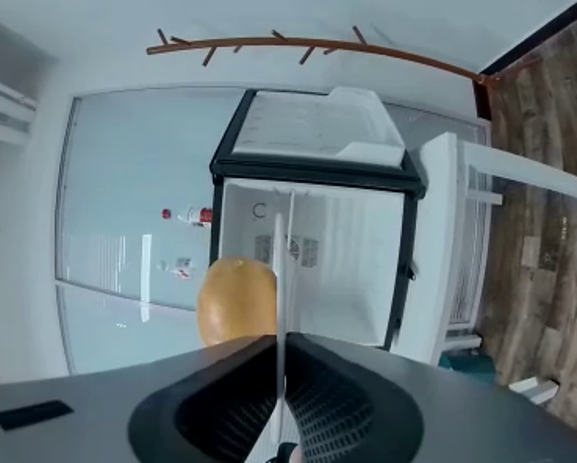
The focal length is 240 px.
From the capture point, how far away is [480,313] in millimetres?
993

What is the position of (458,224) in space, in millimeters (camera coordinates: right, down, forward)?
(345, -11, 419)

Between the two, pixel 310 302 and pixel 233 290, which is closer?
pixel 233 290

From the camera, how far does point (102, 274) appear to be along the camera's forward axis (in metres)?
1.02

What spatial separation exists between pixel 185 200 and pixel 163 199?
0.11 metres

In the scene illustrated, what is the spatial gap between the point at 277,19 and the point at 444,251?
1.09 metres

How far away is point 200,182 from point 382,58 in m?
1.04

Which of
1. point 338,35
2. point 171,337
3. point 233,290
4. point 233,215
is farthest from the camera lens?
point 171,337

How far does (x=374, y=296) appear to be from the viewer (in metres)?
0.61

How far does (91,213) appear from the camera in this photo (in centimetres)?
99.5

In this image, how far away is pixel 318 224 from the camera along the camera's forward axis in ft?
2.33

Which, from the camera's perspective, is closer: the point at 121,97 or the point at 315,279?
the point at 315,279

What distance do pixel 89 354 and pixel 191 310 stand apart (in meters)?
0.79

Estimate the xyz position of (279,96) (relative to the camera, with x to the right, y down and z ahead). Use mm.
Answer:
(-28, -409, 651)

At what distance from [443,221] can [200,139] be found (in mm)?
978

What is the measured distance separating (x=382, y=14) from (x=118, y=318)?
6.142ft

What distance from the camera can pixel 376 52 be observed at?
2.466 feet

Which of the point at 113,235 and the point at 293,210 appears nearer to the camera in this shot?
the point at 293,210

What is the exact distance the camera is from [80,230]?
1.00 meters

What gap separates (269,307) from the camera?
132mm

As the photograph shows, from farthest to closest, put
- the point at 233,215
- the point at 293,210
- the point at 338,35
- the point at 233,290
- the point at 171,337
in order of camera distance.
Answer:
the point at 171,337 → the point at 338,35 → the point at 293,210 → the point at 233,215 → the point at 233,290

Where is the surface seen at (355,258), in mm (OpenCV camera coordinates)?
(208, 86, 715)

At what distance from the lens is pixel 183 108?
964 mm
